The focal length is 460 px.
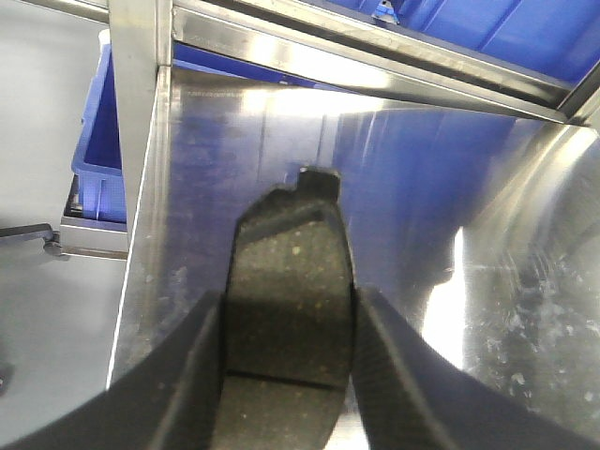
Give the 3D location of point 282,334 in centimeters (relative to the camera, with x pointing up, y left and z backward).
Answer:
(-3.1, 0.2, -11.1)

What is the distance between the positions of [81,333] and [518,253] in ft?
3.37

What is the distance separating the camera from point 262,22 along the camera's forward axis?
53.1 cm

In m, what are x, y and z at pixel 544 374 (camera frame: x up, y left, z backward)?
(-0.144, -0.215, -0.392)

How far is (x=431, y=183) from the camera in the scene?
513mm

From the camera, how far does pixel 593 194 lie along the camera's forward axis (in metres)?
0.57

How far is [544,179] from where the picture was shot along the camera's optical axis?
1.870ft

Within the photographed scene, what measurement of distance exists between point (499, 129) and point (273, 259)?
0.59 metres

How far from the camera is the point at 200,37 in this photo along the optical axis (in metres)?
0.52

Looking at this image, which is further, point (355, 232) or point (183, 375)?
point (355, 232)

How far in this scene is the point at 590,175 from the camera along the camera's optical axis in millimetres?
600

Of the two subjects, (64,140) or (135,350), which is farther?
(64,140)

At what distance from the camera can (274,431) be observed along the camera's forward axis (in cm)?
11.6

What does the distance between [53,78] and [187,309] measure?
1.48m

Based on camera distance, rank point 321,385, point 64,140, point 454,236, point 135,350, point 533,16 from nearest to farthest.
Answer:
1. point 321,385
2. point 135,350
3. point 454,236
4. point 533,16
5. point 64,140

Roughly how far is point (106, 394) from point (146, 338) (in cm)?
26.1

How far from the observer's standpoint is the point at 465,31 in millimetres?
645

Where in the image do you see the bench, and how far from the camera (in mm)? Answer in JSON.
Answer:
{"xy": [441, 187], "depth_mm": 512}
